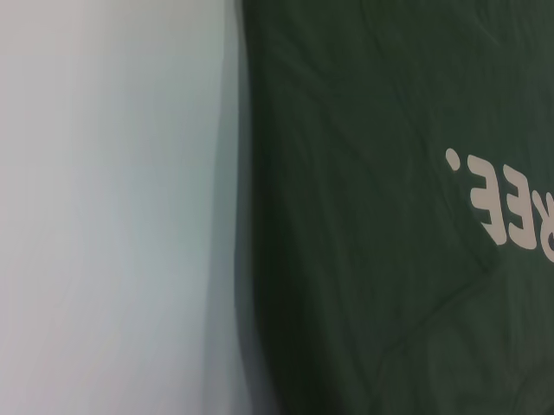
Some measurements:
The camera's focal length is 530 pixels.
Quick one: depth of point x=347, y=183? Roughly 9 in
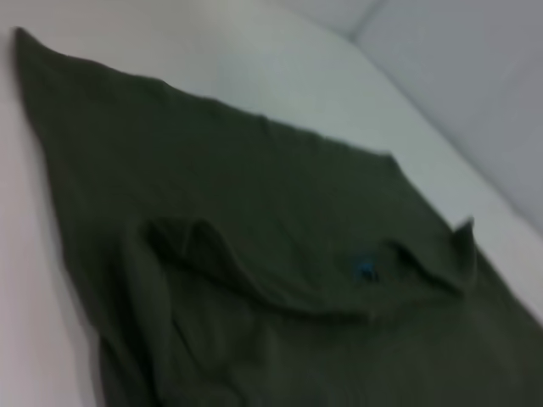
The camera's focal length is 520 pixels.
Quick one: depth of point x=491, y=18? Roughly 37 in
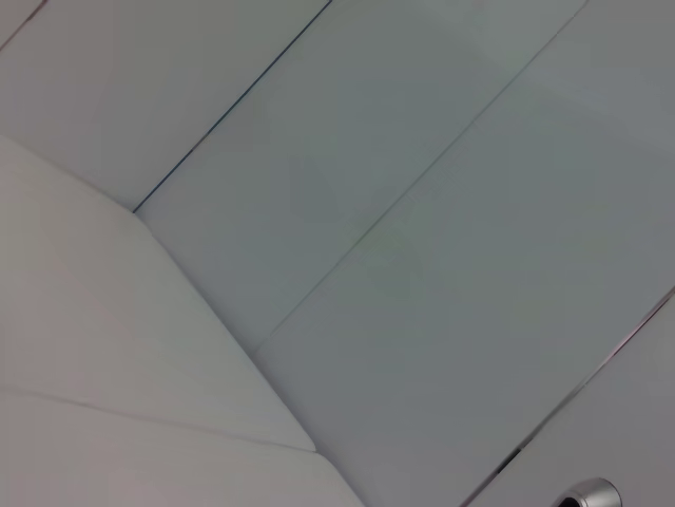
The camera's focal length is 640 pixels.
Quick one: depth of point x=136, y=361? Roughly 25 in
